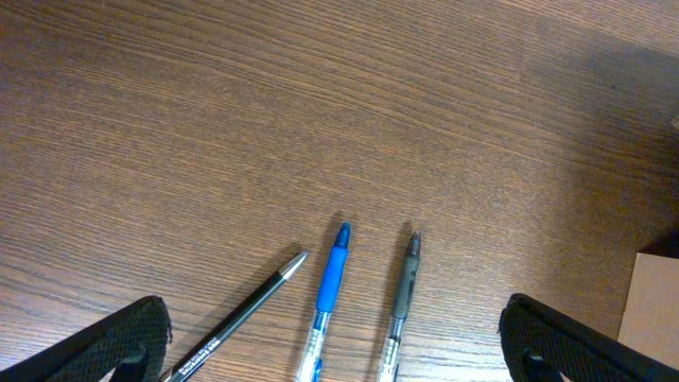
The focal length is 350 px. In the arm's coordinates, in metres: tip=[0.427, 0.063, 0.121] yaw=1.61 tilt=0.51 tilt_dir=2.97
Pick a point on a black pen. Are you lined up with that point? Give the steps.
Black pen: at (189, 364)
Spot straight below the gripper: (315, 251)
Error right in the picture ≈ -0.076 m
Error up in the picture ≈ -0.067 m
Picture right, in the arm's axes = (cos(yaw), sin(yaw)) = (cos(1.61), sin(1.61)) = (-0.039, 0.999)
Picture up, in the arm's axes = (-sin(yaw), cos(yaw)) = (-0.999, -0.039)
Move = error right × picture right + error up × picture up = -0.076 × (-0.039, 0.999) + (-0.067) × (-0.999, -0.039) = (0.070, -0.073) m
New position = tip + move = (0.427, 0.063) + (0.070, -0.073) = (0.497, -0.010) m
Distance to move = √(0.070² + (-0.073)²) = 0.101 m
Lined up (within 0.02 m)? 0.101 ≥ 0.02, so no
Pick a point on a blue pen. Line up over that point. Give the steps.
Blue pen: at (312, 362)
Spot straight below the gripper: (315, 251)
Error right in the picture ≈ -0.002 m
Error up in the picture ≈ -0.069 m
Picture right, in the arm's axes = (cos(yaw), sin(yaw)) = (cos(1.61), sin(1.61)) = (-0.039, 0.999)
Picture up, in the arm's axes = (-sin(yaw), cos(yaw)) = (-0.999, -0.039)
Move = error right × picture right + error up × picture up = -0.002 × (-0.039, 0.999) + (-0.069) × (-0.999, -0.039) = (0.069, 0.001) m
New position = tip + move = (0.427, 0.063) + (0.069, 0.001) = (0.496, 0.064) m
Distance to move = √(0.069² + 0.001²) = 0.069 m
Lined up before the move (within 0.02 m)? 0.069 ≥ 0.02, so no
